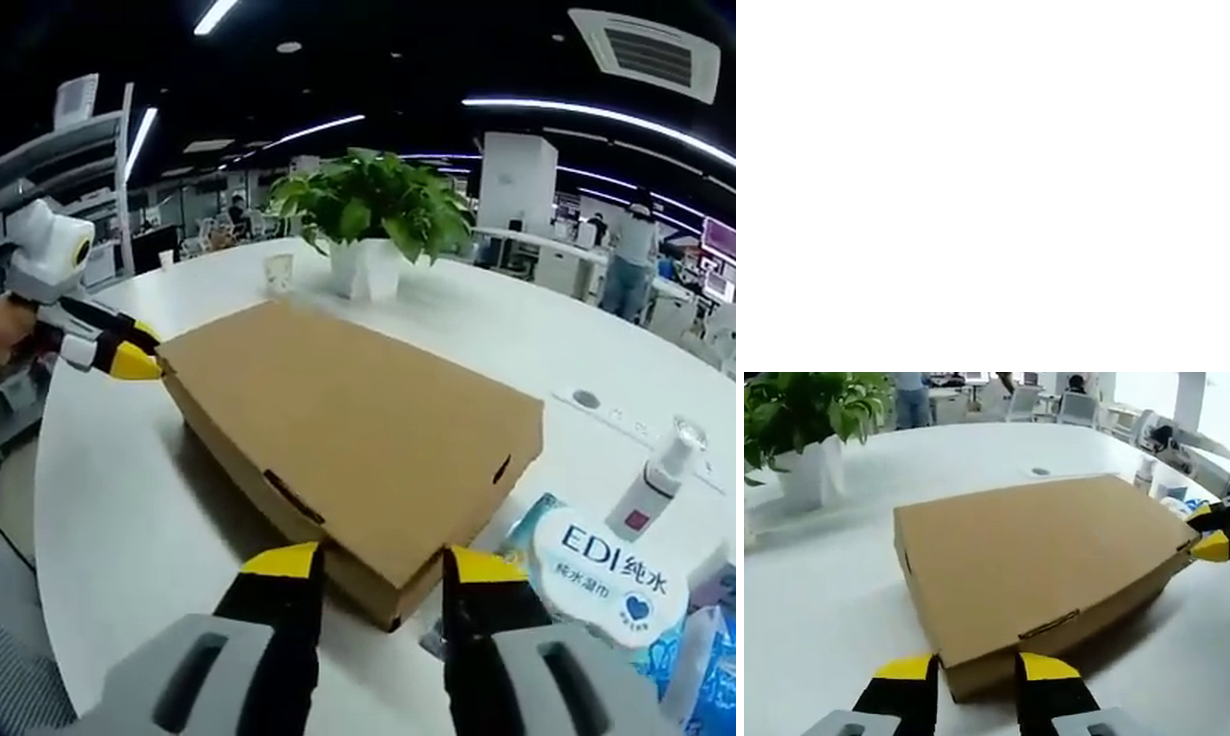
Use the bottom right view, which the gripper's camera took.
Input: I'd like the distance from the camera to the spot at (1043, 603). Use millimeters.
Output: 139 millimeters.
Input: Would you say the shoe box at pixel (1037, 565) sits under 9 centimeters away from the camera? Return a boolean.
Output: False
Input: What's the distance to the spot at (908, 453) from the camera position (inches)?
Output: 23.8 inches.
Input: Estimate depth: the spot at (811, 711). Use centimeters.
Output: 13.7 centimeters.
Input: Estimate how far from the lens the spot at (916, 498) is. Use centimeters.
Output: 40.9 centimeters.
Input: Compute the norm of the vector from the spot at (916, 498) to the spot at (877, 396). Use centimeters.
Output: 23.7 centimeters.
